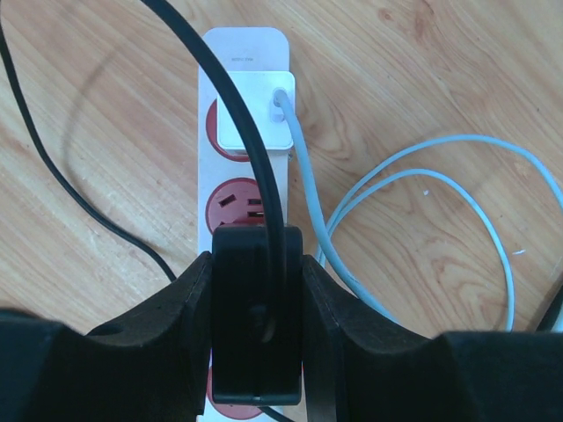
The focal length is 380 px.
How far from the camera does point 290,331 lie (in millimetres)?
125

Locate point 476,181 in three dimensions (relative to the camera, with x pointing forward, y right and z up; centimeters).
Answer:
(22.0, 11.0, 1.7)

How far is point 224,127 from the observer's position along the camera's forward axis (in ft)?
0.52

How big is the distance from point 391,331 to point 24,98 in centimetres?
23.8

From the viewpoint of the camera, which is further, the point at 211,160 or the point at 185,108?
the point at 185,108

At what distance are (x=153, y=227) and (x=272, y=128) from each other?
10.4 cm

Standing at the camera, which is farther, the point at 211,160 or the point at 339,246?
the point at 339,246

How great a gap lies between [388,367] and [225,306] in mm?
84

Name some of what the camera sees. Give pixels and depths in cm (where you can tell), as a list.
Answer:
- black plug (256, 316): 12.4 cm
- worktop (454, 79): 21.7 cm
- white power strip (244, 46): 18.7 cm
- white charger (269, 134)

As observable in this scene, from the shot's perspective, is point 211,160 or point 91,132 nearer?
point 211,160

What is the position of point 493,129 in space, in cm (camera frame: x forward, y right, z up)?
(21.8, 11.9, 4.6)

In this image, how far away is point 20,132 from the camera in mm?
215

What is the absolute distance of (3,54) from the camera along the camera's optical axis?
21.0 cm

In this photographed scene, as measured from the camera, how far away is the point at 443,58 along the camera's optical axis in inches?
8.49

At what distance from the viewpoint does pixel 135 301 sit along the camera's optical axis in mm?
221

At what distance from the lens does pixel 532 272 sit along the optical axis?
22.3 cm

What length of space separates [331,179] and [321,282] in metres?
0.11

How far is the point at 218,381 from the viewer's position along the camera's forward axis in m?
0.12
